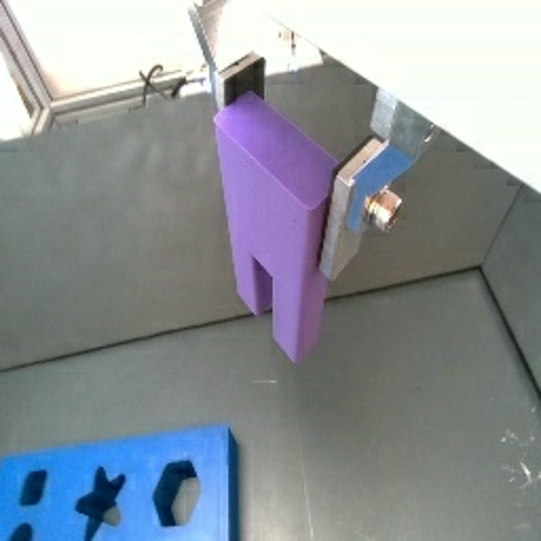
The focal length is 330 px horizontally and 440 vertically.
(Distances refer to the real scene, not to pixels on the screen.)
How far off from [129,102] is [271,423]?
0.67 meters

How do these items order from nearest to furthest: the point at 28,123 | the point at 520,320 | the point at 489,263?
the point at 520,320
the point at 489,263
the point at 28,123

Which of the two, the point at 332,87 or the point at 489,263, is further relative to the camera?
the point at 489,263

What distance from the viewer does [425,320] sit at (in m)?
0.39

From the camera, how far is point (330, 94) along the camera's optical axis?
37.3 cm

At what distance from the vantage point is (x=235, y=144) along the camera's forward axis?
5.42 inches

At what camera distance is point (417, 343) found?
0.38 metres

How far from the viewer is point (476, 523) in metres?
0.29

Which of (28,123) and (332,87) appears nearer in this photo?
(332,87)

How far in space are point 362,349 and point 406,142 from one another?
12.04 inches

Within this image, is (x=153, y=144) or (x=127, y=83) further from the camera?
(x=127, y=83)

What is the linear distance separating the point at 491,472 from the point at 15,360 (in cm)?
55.1

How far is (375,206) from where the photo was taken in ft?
0.38

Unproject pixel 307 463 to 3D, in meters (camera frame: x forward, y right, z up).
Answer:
(0.335, 0.044, -0.146)

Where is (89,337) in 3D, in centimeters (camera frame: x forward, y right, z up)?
(42.0, -22.3, -6.2)

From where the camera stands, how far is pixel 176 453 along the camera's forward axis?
0.31 meters

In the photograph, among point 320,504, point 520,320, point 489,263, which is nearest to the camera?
point 320,504

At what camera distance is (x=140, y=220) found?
39.7 cm

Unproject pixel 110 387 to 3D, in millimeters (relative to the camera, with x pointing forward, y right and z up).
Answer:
(401, -186, -105)

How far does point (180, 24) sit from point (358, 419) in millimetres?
727

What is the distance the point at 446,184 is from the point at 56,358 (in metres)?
0.51

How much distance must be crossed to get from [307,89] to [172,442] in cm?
31.3

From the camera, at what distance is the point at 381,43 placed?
69 millimetres
